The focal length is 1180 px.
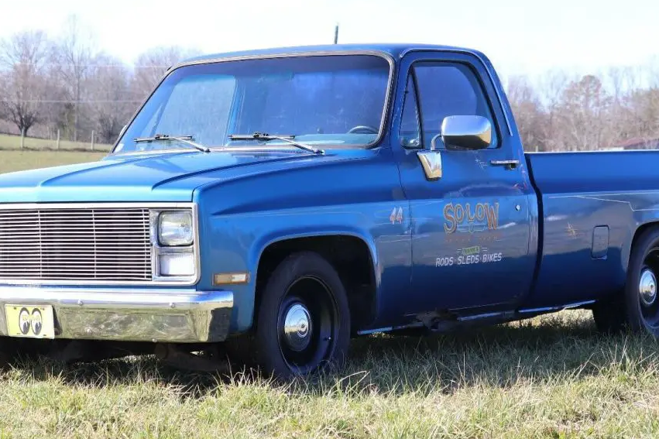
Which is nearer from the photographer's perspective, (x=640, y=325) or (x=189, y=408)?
(x=189, y=408)

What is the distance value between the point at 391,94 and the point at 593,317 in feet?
9.88

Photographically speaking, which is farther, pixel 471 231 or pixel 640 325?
pixel 640 325

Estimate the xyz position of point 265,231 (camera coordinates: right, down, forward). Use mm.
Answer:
(-304, 55, 5553)

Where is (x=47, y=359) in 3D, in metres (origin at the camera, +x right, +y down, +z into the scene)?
(-1.57, 0.78, 6.54)

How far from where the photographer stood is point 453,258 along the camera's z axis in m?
6.60

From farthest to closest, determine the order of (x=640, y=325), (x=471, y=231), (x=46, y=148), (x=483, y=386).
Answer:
(x=46, y=148) → (x=640, y=325) → (x=471, y=231) → (x=483, y=386)

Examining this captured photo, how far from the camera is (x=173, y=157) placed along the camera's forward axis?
6.33 meters

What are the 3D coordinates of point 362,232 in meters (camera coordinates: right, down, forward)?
(0.17, 0.07, 6.03)

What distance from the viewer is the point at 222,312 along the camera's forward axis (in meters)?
5.30

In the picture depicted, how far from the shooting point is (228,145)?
6.55 meters

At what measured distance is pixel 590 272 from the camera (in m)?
7.61

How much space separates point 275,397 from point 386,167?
1.55 meters

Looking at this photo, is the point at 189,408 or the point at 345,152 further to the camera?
the point at 345,152

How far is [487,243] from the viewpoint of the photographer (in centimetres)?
682

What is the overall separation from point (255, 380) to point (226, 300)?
55 cm

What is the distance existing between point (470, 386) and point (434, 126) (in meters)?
1.68

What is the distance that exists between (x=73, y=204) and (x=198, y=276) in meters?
0.75

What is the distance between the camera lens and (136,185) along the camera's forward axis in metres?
5.46

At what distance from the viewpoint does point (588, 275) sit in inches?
300

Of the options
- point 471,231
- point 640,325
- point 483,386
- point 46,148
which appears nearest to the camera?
point 483,386

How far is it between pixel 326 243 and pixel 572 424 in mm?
1645

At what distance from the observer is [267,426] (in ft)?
16.2
